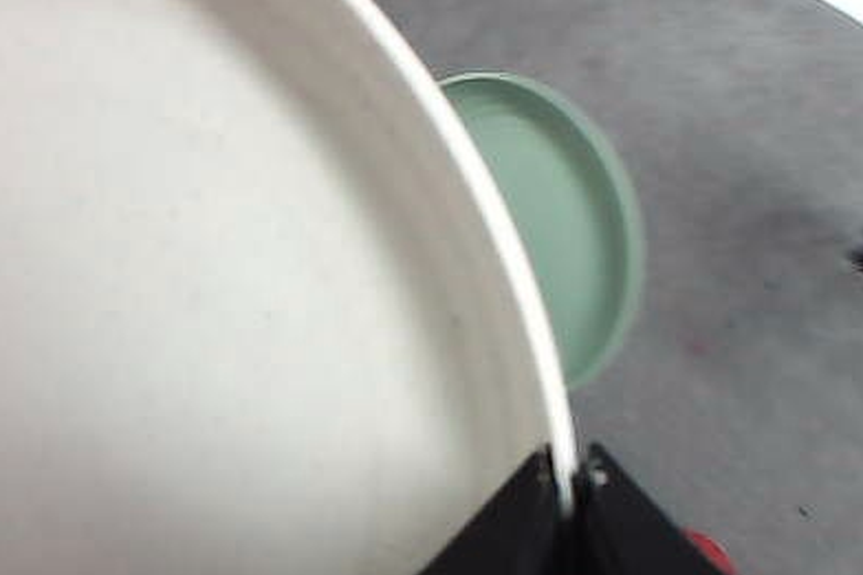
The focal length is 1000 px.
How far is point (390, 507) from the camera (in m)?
0.159
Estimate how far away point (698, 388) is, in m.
0.678
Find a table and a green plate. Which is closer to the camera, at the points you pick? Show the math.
Table: at (839, 364), depth ≈ 71.0 cm
Green plate: at (564, 221), depth ≈ 58.2 cm
Comparison: 58.2 < 71.0
Closer to the camera: green plate
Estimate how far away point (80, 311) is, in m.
0.163
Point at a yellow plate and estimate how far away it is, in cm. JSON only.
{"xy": [133, 252], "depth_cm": 16.1}
